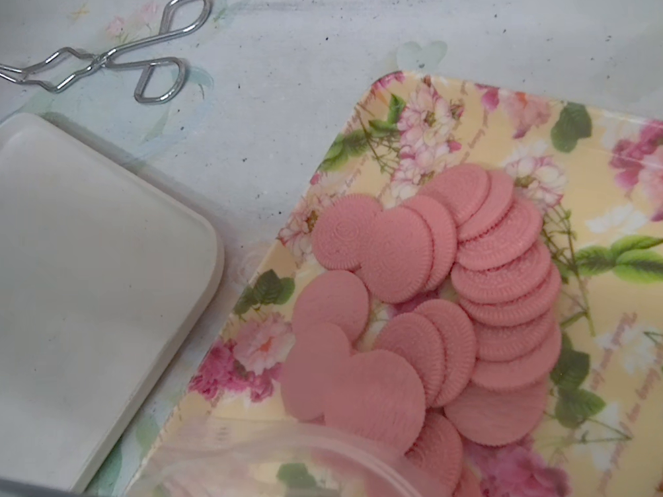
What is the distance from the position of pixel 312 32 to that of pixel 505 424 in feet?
0.949

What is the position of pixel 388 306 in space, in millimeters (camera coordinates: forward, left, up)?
(220, -30, -28)

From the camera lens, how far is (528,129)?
227 mm

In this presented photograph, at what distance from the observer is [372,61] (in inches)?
12.11

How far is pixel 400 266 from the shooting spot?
0.212 m

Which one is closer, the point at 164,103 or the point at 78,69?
the point at 164,103

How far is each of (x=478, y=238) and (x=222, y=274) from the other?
153mm

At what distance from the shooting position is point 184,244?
303 mm

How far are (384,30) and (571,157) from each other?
0.531 feet

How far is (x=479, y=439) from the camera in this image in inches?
6.57

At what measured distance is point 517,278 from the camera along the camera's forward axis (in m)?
0.175

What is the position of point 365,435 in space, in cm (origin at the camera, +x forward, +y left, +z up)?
(17.7, -1.4, -7.3)

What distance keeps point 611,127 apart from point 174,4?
1.279ft

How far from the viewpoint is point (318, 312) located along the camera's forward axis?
0.762 ft

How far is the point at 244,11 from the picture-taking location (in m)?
0.396

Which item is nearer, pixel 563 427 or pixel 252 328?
pixel 563 427

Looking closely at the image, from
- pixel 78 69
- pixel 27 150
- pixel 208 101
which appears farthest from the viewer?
pixel 78 69

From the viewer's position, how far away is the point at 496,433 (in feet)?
0.540

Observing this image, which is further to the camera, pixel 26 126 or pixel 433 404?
pixel 26 126

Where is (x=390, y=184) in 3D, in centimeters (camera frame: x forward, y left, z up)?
(25.3, -3.5, 3.3)

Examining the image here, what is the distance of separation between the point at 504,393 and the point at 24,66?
0.549 m

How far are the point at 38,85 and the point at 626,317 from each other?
530mm

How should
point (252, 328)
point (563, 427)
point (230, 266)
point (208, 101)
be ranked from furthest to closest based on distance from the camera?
1. point (208, 101)
2. point (230, 266)
3. point (252, 328)
4. point (563, 427)
